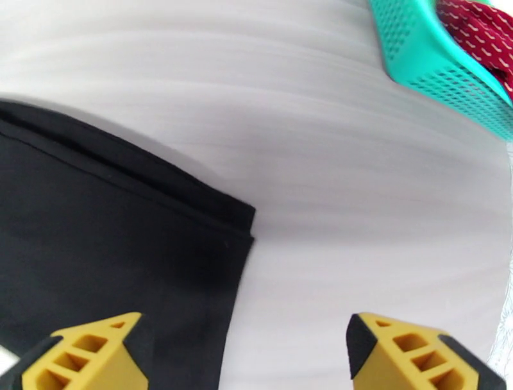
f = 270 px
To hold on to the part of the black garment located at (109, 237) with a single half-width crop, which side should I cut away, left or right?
Right
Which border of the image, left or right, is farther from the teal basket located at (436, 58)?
Left
